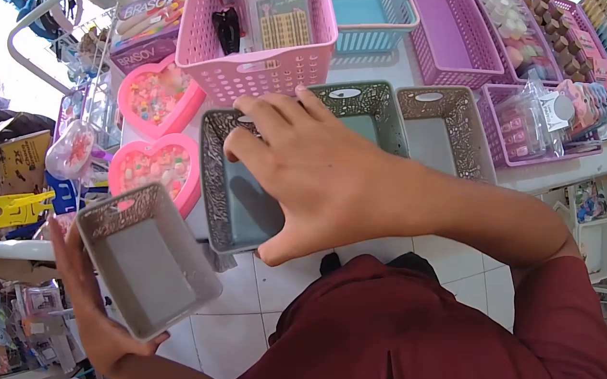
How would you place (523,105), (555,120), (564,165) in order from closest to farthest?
(555,120), (523,105), (564,165)

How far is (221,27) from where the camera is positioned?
39.5cm

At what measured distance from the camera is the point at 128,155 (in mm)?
372

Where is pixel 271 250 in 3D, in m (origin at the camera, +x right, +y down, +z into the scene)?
(-0.025, 0.048, 0.229)

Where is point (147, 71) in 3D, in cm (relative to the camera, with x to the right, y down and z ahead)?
(-25.0, -17.9, 39.1)

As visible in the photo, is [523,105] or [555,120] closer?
[555,120]

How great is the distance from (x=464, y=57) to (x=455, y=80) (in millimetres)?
91

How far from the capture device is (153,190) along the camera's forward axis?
299 mm

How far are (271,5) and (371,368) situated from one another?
0.448 metres

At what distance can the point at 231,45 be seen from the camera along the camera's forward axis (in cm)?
40.9

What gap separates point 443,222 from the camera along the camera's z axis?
7.39 inches

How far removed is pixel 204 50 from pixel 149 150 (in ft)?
0.512

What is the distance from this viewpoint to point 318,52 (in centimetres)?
29.4

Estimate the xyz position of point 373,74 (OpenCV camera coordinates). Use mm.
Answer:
(102, -169, 405)

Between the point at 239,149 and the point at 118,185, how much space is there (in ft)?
0.862

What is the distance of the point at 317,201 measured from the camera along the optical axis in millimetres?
193

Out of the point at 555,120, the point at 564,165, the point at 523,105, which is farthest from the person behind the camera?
the point at 564,165

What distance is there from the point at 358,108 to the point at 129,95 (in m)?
0.351

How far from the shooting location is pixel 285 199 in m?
0.205

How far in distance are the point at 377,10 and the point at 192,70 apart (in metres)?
0.324

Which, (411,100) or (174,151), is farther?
(174,151)

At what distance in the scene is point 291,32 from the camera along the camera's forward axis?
370mm

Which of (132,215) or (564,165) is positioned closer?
(132,215)
